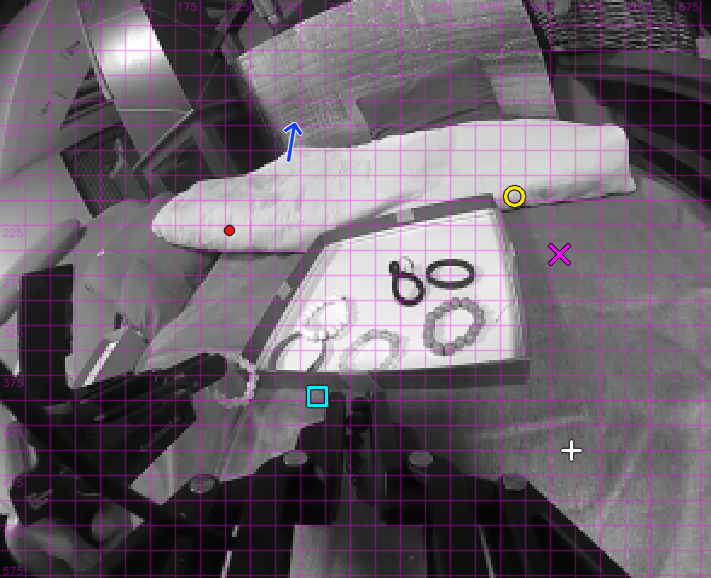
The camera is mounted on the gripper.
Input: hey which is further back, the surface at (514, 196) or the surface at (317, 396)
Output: surface at (514, 196)
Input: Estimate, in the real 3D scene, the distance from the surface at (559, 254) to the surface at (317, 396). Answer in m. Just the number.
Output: 0.286
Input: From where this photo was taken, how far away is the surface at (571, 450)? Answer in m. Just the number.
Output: 0.129
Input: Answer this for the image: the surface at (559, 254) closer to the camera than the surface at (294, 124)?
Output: Yes.
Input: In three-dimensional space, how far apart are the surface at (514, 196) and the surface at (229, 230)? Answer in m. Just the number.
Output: 0.466
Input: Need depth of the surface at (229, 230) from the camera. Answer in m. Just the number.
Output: 0.510
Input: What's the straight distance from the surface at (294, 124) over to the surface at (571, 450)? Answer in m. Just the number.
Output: 1.143
